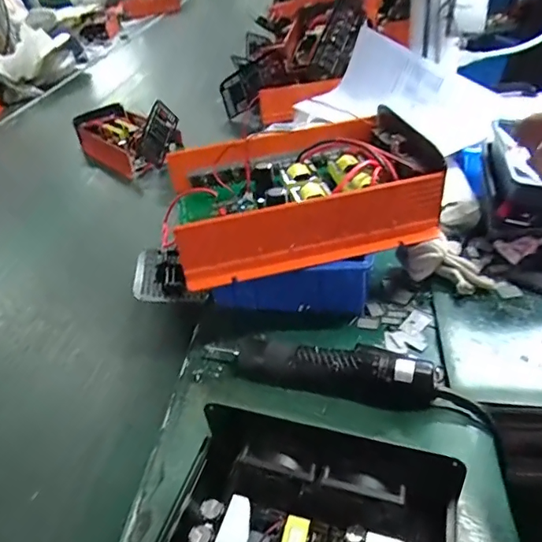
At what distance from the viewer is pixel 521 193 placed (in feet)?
1.72

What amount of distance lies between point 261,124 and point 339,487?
84.9cm

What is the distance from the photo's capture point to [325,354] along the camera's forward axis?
47.2 cm

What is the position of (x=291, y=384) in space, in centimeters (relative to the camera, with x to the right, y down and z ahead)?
(2.1, 11.5, 48.5)

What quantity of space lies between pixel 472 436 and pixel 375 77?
54.4 centimetres

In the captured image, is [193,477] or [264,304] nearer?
[193,477]

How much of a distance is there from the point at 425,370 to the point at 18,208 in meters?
0.92

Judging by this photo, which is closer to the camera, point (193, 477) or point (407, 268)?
point (193, 477)

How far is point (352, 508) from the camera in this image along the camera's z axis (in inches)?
12.90

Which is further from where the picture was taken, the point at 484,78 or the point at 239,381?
the point at 484,78

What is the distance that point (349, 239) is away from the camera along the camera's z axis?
20.30 inches

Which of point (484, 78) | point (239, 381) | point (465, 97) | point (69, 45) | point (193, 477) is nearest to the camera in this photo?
point (193, 477)

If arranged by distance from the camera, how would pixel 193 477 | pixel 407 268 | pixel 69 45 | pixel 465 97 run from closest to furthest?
pixel 193 477
pixel 407 268
pixel 465 97
pixel 69 45

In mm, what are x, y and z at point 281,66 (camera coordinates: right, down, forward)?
(21, -396, 920)

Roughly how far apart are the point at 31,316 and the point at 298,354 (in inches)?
14.92

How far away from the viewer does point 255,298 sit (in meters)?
0.57

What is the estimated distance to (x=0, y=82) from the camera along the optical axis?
1.30 meters

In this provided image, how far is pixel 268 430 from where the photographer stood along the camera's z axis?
0.34 meters

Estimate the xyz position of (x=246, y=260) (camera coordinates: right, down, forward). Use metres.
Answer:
(-0.026, -0.011, 0.492)

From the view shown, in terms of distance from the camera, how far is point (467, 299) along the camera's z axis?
1.807 feet

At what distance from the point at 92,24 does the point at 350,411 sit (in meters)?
1.76

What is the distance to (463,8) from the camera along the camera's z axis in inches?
21.92

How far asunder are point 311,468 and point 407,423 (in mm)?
142
